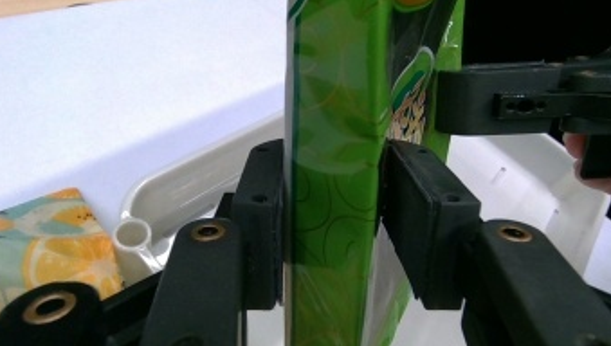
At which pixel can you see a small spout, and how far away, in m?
(132, 235), 0.175 m

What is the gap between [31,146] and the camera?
22.8 cm

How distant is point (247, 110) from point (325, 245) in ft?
0.744

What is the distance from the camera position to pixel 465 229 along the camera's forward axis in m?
0.074

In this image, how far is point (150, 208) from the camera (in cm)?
20.0

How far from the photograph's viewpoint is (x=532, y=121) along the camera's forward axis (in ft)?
0.453

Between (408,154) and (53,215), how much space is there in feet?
0.583

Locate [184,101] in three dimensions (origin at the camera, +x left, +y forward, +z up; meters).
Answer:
(0.088, 0.287, 0.052)

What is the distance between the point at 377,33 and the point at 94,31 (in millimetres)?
302

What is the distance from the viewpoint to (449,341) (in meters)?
0.225

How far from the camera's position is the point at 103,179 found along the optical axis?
0.229 meters

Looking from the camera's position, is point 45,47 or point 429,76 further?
point 45,47

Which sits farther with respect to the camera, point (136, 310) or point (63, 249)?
point (63, 249)

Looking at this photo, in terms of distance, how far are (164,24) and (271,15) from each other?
11.0cm

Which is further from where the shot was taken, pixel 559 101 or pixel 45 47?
pixel 45 47

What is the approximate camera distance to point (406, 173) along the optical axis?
0.282 feet

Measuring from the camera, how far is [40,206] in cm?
19.5

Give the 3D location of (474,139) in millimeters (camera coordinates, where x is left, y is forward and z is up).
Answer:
(-158, 360, 31)

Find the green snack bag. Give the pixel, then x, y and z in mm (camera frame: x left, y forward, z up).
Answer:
[336, 182], at (-7, 84, -2)
